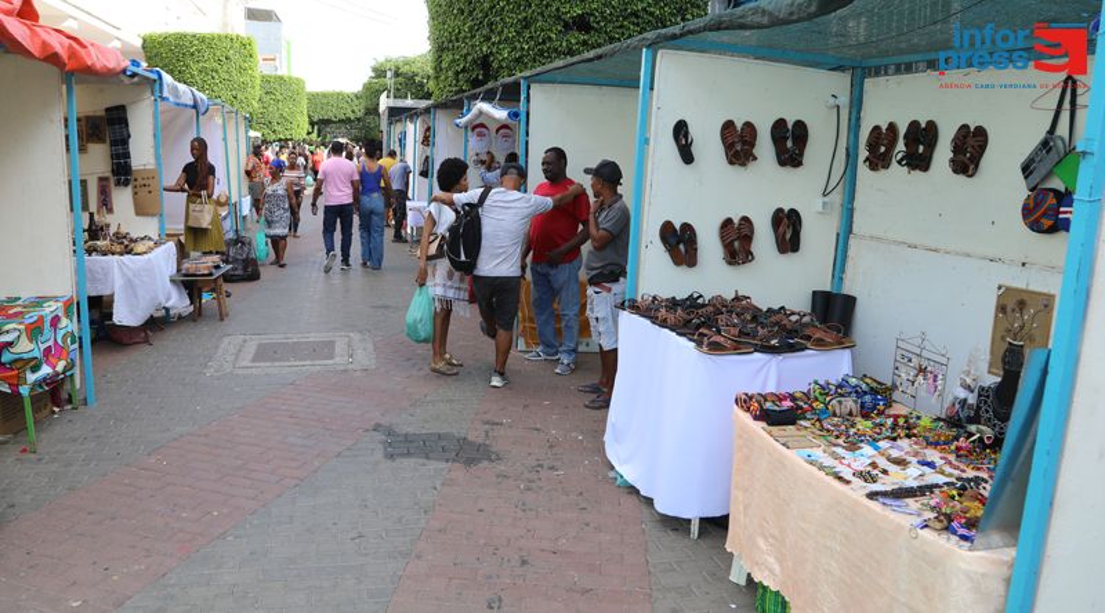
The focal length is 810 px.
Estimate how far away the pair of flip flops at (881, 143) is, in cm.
502.0
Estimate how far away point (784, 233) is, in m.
5.266
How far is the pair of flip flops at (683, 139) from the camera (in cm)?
483.6
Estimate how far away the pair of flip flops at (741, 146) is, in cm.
497.3
